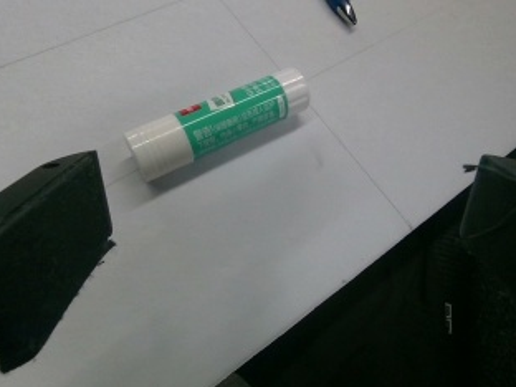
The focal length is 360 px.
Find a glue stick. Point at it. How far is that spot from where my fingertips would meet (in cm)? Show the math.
Where the fingertips would meet: at (277, 183), depth ~ 10.8 cm
Glue stick: at (172, 141), depth ~ 16.8 cm
Forward = object depth - fingertip depth = 16.8 - 10.8 = 6.0 cm
Right of the fingertips ~ -4.6 cm
Down from the fingertips ~ -2.2 cm
Straight-line distance = sqrt(forward**2 + right**2 + down**2) = sqrt(6.0**2 + (-4.6)**2 + (-2.2)**2) = 7.9 cm
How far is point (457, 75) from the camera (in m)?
0.240
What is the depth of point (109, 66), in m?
0.204
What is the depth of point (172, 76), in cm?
20.8
